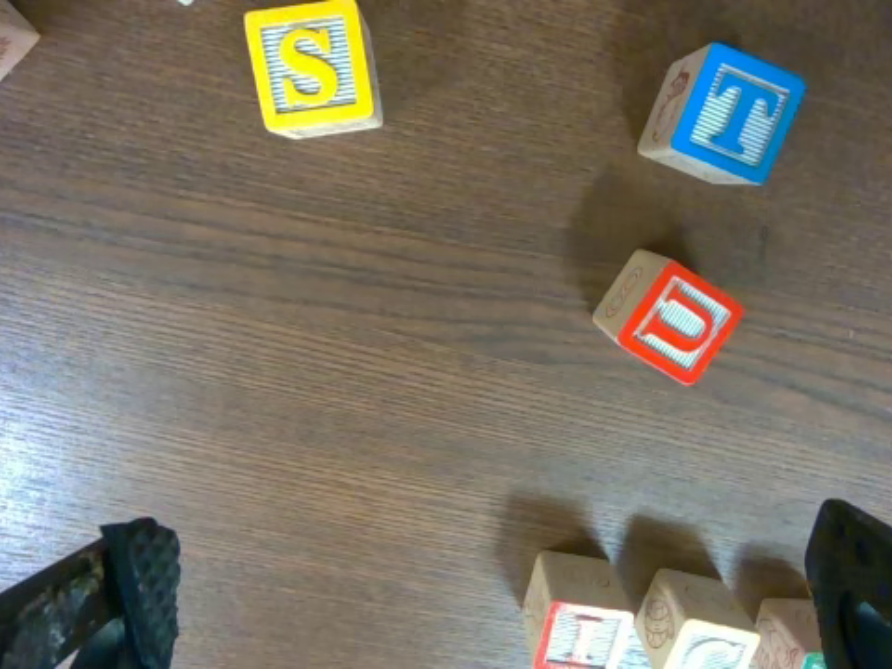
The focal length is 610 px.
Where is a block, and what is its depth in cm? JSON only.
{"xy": [727, 103], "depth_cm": 16.8}
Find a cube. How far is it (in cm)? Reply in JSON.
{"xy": [307, 38], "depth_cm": 15.9}
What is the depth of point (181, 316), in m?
0.21
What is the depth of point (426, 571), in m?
0.23
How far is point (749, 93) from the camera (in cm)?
16.7
